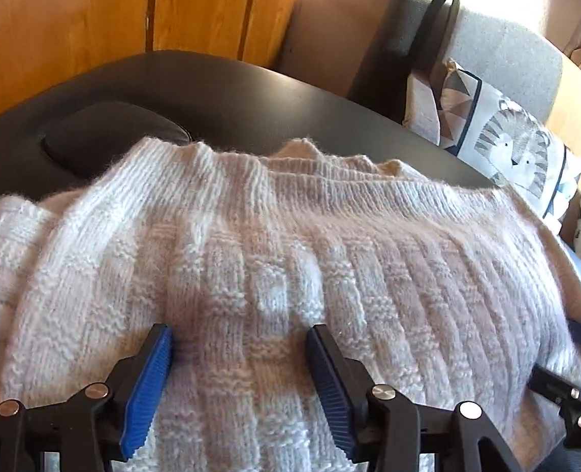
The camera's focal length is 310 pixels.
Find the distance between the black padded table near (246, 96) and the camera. 31.4 centimetres
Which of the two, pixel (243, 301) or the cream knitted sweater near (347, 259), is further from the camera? The cream knitted sweater near (347, 259)
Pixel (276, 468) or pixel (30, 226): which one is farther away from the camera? Pixel (30, 226)
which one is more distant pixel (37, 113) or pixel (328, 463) Pixel (37, 113)
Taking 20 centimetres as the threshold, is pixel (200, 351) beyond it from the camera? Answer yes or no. No
